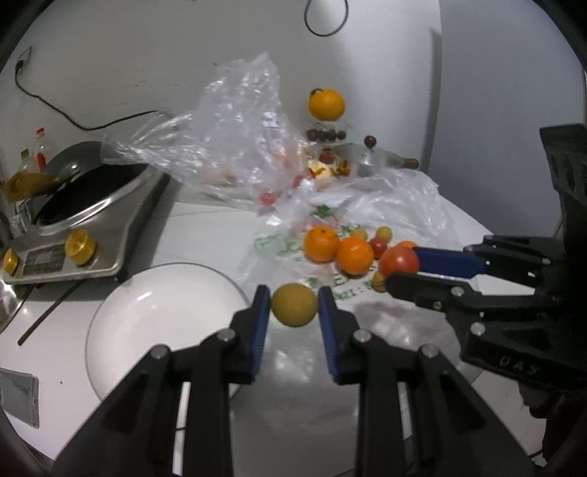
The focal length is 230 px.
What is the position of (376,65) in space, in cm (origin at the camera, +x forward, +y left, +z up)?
(56.5, -28.8, 58.6)

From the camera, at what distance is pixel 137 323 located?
0.18 metres

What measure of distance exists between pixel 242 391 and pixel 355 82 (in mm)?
808

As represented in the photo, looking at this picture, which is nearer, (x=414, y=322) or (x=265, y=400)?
(x=265, y=400)

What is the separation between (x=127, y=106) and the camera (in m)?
0.41

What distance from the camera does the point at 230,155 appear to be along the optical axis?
13.35 inches

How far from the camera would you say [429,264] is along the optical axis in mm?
137

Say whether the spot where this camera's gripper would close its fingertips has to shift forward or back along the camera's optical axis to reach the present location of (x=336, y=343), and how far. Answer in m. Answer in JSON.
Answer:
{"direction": "back", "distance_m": 0.054}

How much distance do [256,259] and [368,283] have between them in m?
0.14

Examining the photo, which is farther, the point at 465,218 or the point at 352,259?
the point at 465,218

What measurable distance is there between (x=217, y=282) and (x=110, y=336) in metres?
0.14

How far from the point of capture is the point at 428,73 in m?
0.62

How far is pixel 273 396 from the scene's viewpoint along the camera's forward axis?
145mm

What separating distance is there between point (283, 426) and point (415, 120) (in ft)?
3.32

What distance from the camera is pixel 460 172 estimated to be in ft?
1.68

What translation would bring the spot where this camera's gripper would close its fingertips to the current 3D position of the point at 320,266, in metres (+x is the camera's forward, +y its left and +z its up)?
(0.140, -0.035, -0.001)

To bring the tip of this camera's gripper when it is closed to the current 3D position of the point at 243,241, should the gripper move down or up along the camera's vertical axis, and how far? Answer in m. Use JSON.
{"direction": "up", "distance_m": 0.029}

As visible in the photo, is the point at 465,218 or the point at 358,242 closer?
the point at 358,242

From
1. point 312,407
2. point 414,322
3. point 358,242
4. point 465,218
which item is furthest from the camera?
point 465,218

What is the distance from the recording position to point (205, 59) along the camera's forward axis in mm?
429

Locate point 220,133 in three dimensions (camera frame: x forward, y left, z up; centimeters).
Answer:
(30.5, 10.9, 15.8)

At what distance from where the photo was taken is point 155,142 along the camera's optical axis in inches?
14.10

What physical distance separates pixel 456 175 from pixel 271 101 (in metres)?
0.57

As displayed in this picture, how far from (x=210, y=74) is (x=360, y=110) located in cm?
49.4

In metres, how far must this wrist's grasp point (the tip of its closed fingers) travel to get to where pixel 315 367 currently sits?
0.08

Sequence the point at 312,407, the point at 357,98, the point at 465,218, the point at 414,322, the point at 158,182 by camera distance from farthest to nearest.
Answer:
1. the point at 357,98
2. the point at 465,218
3. the point at 158,182
4. the point at 414,322
5. the point at 312,407

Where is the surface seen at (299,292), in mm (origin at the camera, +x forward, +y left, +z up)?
(118, -4, -30)
